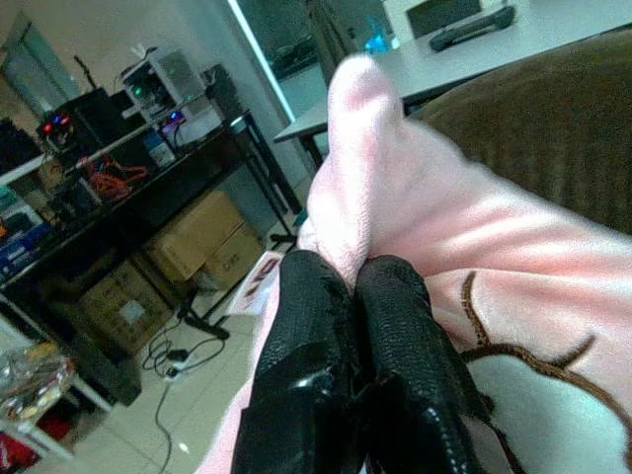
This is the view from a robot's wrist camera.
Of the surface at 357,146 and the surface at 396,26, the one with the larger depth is the surface at 396,26.
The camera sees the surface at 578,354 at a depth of 3.7 in.
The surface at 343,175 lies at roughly 3.8 in from the camera.
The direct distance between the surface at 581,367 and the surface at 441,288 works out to 1.4 in.
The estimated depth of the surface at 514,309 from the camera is 4.0 in.
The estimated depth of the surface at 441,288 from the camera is 4.3 in.
